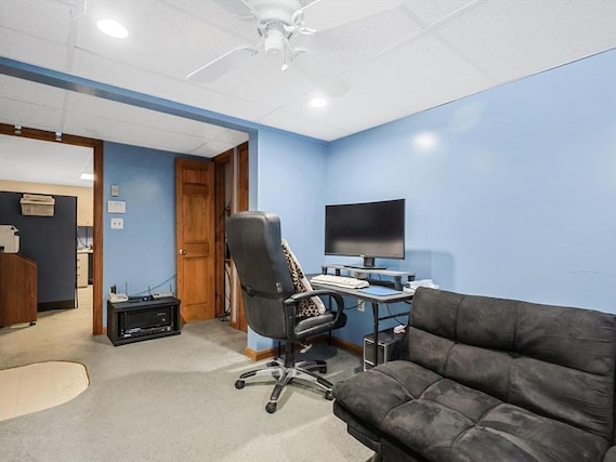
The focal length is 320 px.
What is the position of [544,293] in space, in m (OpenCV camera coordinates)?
(1.56, 0.41, 2.14)

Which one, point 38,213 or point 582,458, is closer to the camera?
point 582,458

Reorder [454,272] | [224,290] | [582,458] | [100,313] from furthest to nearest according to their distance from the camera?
[224,290], [100,313], [454,272], [582,458]

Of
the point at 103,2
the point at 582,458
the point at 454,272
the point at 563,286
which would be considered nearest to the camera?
the point at 582,458

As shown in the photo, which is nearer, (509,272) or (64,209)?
(509,272)

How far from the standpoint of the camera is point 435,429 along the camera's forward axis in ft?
4.44

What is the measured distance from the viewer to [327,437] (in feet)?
6.36

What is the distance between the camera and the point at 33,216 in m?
4.96

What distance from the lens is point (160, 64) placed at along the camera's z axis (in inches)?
81.2

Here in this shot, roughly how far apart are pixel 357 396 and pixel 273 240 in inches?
41.7

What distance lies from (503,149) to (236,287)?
3.21 m

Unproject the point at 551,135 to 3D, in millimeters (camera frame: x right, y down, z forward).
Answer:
(1588, -622, 2110)

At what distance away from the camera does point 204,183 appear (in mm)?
4559

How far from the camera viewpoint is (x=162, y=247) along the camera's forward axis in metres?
4.28

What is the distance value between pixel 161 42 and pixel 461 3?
1589mm

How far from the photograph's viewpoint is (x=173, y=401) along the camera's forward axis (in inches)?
91.9

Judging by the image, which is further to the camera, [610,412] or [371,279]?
[371,279]

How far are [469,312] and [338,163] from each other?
2211 mm

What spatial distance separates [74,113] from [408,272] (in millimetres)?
3355

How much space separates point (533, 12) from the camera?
1.59 meters

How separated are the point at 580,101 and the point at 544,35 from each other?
53cm

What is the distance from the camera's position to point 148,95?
8.24ft

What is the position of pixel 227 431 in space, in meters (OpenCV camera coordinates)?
(-0.50, 1.24, 1.99)
